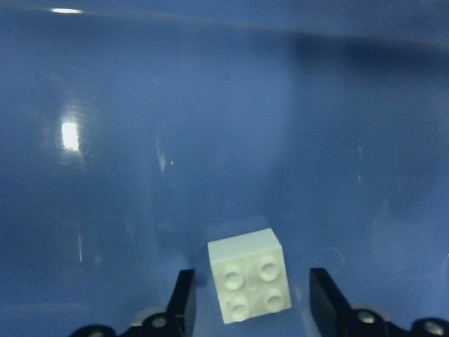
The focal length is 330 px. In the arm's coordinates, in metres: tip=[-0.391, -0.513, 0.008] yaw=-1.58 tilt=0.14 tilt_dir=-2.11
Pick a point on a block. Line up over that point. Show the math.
Block: at (247, 261)
Going straight down, the gripper lands at: (251, 286)
Gap right in the picture ~ -0.003 m
Gap up in the picture ~ 0.018 m
Picture right, in the arm's axes = (cos(yaw), sin(yaw)) = (cos(-1.58), sin(-1.58)) = (-0.009, -1.000)
Picture up, in the arm's axes = (-sin(yaw), cos(yaw)) = (1.000, -0.009)
Move = gap right * picture right + gap up * picture up = -0.003 * (-0.009, -1.000) + 0.018 * (1.000, -0.009) = (0.018, 0.003) m
Goal = tip + move = (-0.391, -0.513) + (0.018, 0.003) = (-0.373, -0.510) m
Distance to move = sqrt(0.018**2 + 0.003**2) = 0.018 m
Lined up before moving (within 0.02 m)? 0.018 < 0.02, so yes
